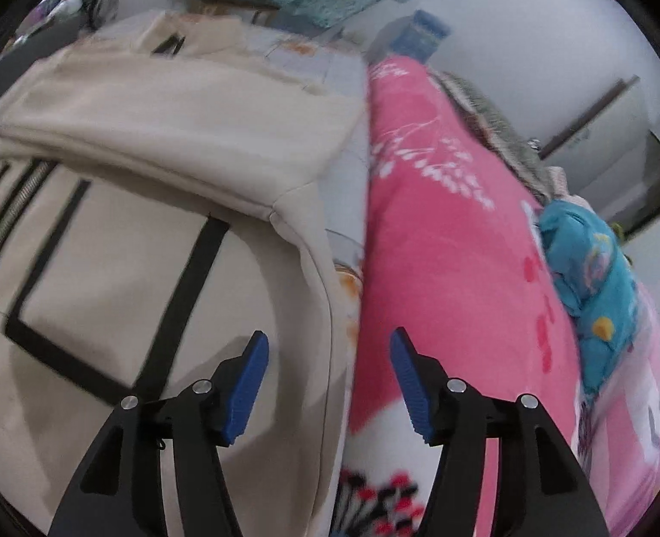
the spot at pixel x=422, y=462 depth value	11 cm
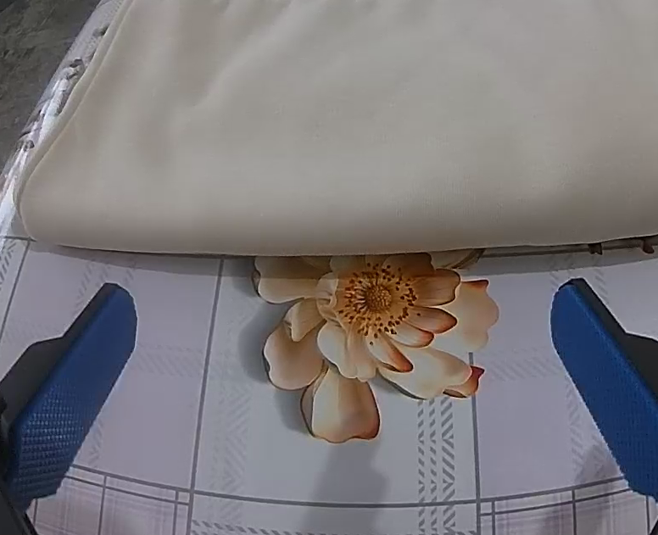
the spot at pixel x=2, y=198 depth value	24 cm
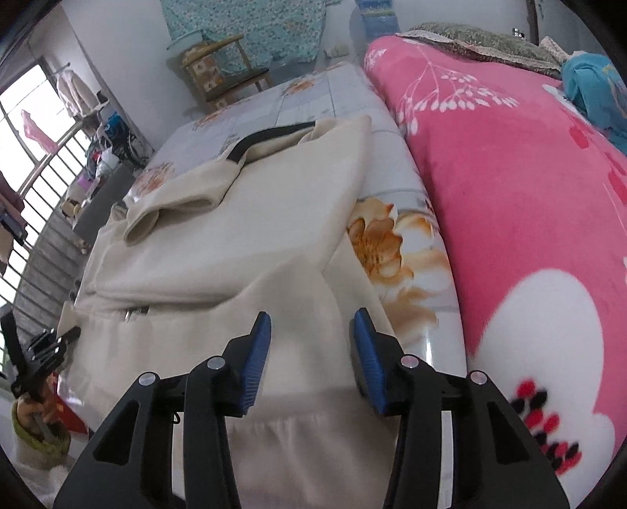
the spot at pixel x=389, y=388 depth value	7 cm
